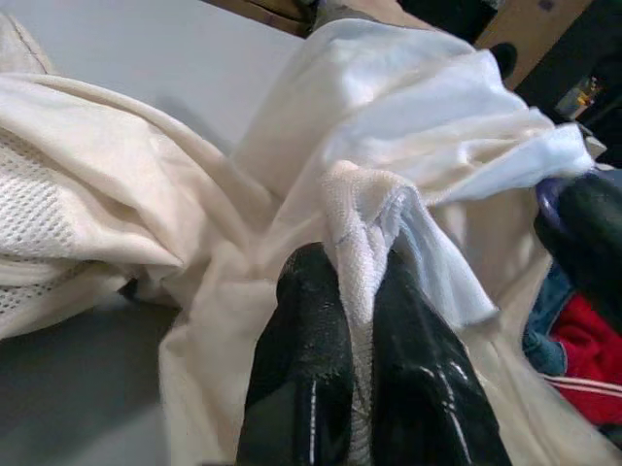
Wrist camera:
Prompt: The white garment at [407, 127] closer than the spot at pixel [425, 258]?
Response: No.

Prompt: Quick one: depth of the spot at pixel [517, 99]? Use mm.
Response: Around 158 millimetres.

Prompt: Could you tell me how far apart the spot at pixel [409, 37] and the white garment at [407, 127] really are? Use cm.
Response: I'd say 5 centimetres.

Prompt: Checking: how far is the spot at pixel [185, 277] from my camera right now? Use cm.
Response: I'd say 16 centimetres.

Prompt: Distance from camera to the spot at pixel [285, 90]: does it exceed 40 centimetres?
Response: No.

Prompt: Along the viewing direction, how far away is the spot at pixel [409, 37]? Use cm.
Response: Close to 17 centimetres.

